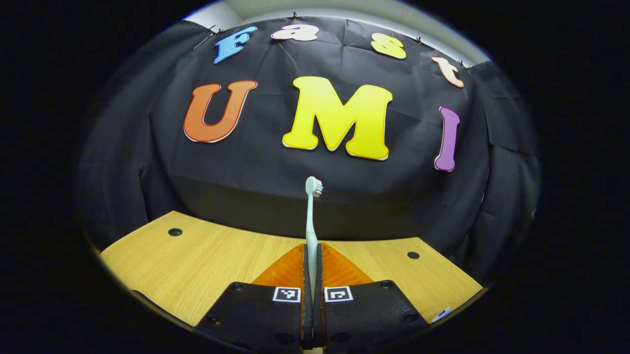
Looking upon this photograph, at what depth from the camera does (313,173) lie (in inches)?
20.75

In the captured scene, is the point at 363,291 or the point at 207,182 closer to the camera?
the point at 363,291

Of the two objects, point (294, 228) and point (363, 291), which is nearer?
point (363, 291)

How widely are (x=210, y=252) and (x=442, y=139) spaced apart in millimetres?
1008

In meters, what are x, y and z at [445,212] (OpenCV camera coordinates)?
(0.648, 0.180, 0.558)

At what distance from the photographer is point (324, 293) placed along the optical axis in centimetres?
6.2

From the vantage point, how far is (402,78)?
1.608 feet

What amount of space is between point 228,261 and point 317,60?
0.877m

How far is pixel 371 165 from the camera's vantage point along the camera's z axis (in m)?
0.529

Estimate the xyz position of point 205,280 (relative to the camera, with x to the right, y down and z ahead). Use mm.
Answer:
(-244, 258, 218)

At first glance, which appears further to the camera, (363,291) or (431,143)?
(431,143)

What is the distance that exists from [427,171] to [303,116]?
1.821 ft

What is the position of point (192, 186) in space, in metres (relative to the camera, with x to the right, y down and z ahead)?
(-0.490, 0.028, 0.498)

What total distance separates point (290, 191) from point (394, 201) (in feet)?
1.303

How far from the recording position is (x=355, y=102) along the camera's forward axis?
499 mm

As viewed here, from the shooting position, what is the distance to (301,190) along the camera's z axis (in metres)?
0.528

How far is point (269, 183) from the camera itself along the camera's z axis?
52.2 cm

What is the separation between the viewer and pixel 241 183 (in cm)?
51.5

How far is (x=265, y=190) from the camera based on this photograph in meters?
0.521

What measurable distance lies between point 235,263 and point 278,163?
383 millimetres

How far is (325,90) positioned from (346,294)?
62.2cm
